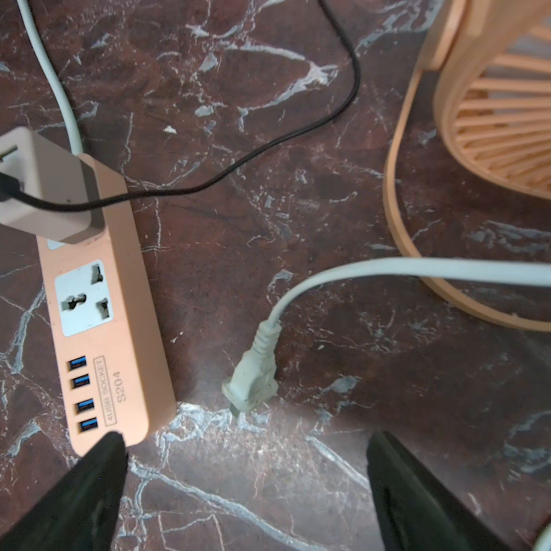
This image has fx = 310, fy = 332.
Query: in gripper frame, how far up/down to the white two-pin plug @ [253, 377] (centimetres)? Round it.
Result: 2 cm down.
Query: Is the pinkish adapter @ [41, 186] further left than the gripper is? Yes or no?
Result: Yes.
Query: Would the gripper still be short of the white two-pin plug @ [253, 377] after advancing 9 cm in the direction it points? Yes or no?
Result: No.
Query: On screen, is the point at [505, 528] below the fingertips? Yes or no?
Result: Yes.
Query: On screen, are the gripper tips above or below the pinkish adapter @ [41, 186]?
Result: Below.
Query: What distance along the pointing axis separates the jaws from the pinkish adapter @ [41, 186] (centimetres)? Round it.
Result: 8 cm.
